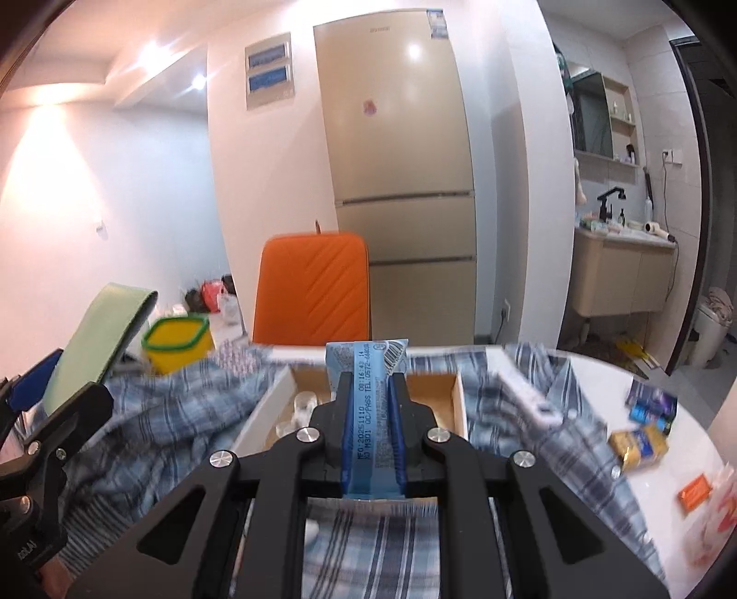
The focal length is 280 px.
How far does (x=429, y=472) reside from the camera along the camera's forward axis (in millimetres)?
67

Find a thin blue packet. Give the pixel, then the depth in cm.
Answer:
[371,415], 10.6 cm

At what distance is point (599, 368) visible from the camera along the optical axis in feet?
1.140

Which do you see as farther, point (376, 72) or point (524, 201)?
point (524, 201)

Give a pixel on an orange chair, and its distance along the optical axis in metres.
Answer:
(316, 286), 0.691 metres

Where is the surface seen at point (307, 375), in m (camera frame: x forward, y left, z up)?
(0.395, 0.087, -0.097)

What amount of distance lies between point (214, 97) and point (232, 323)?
1.921m

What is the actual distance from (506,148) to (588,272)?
70.4cm

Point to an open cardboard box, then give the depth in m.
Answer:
(461,406), 0.294 m

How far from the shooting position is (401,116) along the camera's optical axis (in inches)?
33.00

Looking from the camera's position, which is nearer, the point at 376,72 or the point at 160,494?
the point at 160,494

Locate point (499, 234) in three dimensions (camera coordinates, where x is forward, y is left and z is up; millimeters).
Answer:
(1421, -736, 408)

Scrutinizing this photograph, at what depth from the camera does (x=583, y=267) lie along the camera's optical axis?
104.8 cm

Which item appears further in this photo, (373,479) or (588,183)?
(588,183)

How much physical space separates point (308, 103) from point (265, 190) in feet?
1.930

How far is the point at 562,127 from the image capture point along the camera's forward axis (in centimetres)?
78.5

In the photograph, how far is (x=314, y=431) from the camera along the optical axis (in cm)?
7.8

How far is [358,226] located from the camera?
3.394 feet

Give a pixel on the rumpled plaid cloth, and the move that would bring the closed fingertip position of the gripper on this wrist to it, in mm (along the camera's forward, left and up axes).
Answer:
(152, 429), offset (122, 267, -114)

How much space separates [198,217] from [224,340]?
1681 mm

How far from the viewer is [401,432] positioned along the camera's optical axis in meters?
0.080
